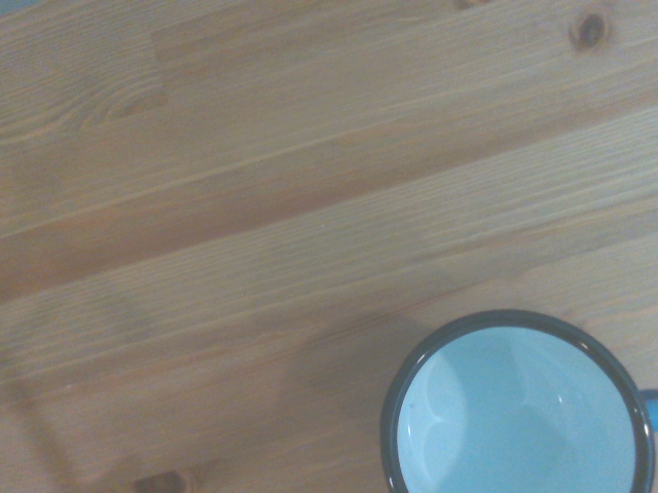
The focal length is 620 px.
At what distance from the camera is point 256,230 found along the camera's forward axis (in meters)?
0.318

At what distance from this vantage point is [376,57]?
0.327 metres

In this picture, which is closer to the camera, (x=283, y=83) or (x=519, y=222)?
(x=519, y=222)

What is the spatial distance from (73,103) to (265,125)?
0.108 m

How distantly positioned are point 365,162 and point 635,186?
13.0 centimetres

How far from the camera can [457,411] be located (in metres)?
0.281

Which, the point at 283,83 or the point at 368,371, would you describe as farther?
the point at 283,83

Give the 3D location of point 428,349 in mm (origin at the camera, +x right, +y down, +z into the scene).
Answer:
(37, 35, 225)

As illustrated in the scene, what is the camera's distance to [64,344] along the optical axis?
0.319m

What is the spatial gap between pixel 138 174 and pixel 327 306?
12.4cm

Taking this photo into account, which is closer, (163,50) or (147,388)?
(147,388)

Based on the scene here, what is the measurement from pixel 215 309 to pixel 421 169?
4.94 inches

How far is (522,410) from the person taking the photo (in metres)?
0.277

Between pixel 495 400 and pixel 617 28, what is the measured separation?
0.644ft

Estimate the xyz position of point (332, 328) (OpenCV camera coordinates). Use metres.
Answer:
(0.003, 0.037, 0.305)

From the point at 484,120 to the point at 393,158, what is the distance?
0.162 ft

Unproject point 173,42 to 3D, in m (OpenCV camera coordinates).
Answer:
(-0.083, -0.116, 0.342)

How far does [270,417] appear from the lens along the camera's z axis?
0.985ft

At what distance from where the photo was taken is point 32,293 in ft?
1.070

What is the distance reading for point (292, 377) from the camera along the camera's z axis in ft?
0.993

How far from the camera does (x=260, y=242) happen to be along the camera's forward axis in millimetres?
317
